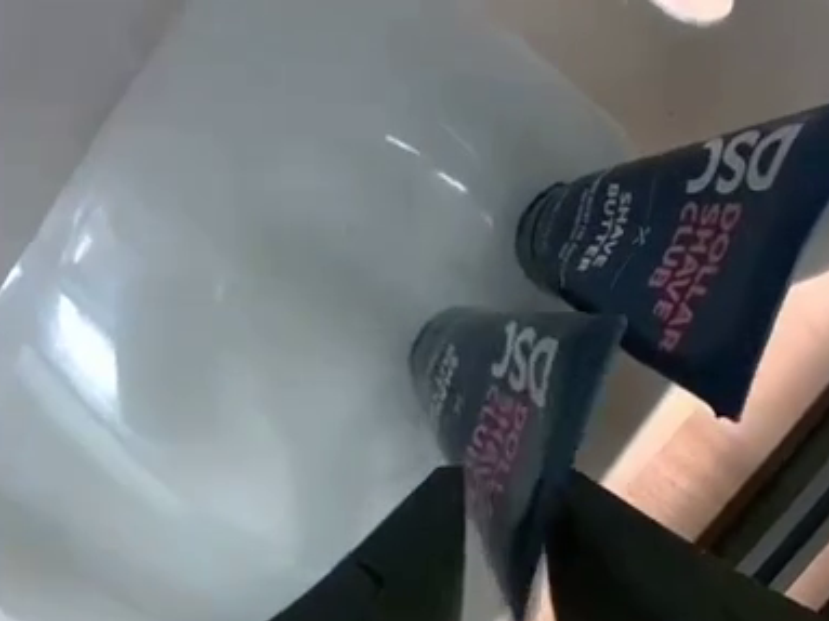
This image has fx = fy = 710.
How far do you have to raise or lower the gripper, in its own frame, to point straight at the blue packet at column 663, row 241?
3.6 cm up

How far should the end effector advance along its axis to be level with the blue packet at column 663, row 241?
About 2.7 cm

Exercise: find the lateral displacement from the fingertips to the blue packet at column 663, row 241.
2.6 cm to the right

